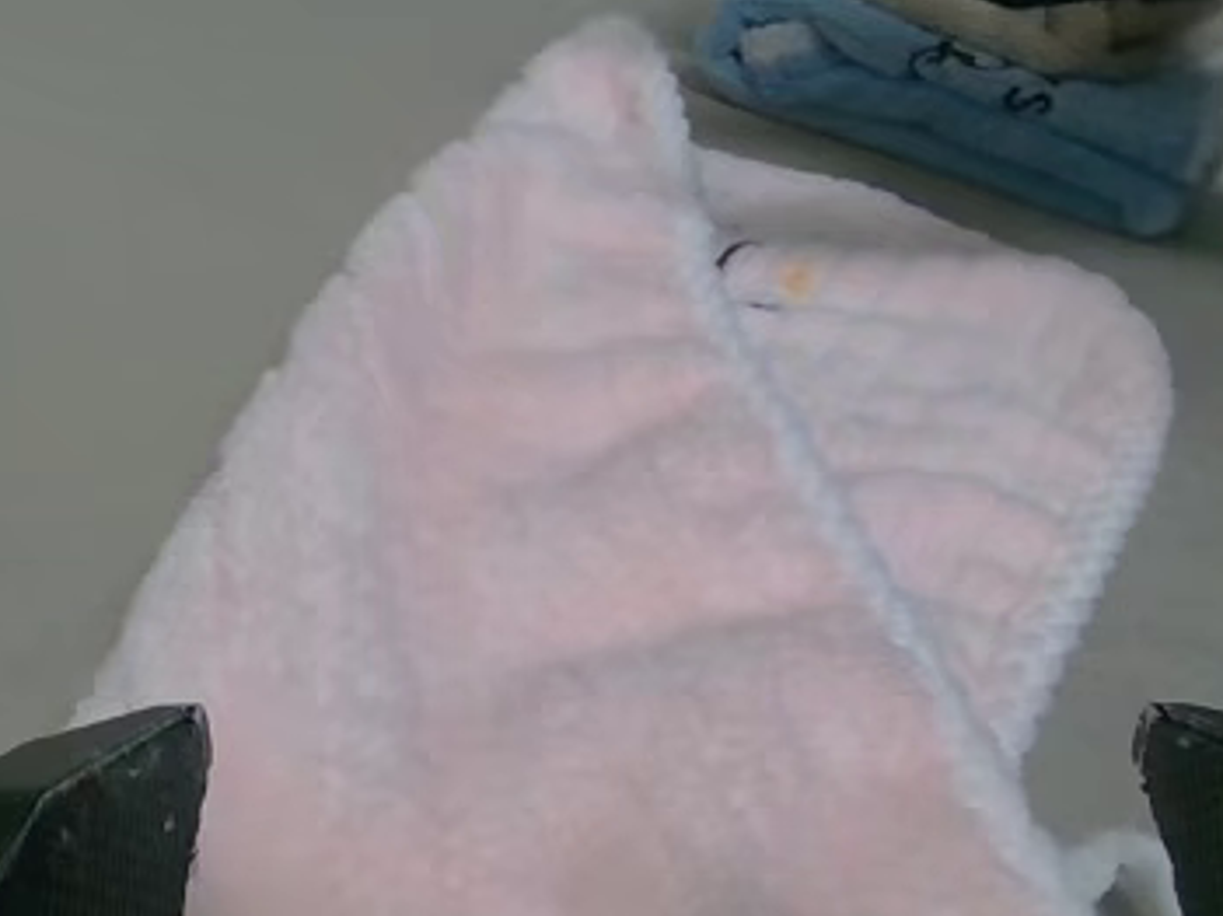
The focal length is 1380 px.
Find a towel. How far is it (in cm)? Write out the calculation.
Pixel: (1112, 152)
Edge pixels: (696, 48), (1222, 163)
Apparent size = √((1222 - 696)² + (163 - 48)²) = 538 px
Physical size ≈ 15.8 cm
Distance = focal length · physical size / apparent size = 1380 · 15.8 / 538 = 40.5 cm
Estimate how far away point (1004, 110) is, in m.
0.404
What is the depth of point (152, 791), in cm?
9.4
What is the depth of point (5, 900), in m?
0.069
